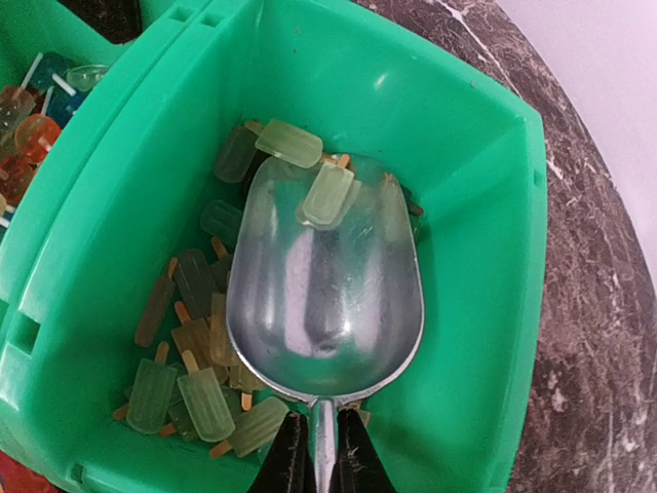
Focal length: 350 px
Any idea how far the surface at [83, 312] is from the surface at [359, 329]? No need to be exact.
0.08 meters
Any idea how far the surface at [567, 29] is from the surface at [259, 214]? No need to be exact.
0.36 meters
Any idea how far the surface at [567, 403] is from the surface at [547, 430]? No need to be exact.
0.02 meters
Tell me the distance between the camera and the surface at [259, 214]. No need to be exact.
0.12 meters
Report the depth value at the surface at [583, 93]. No need to be exact.
0.26 meters
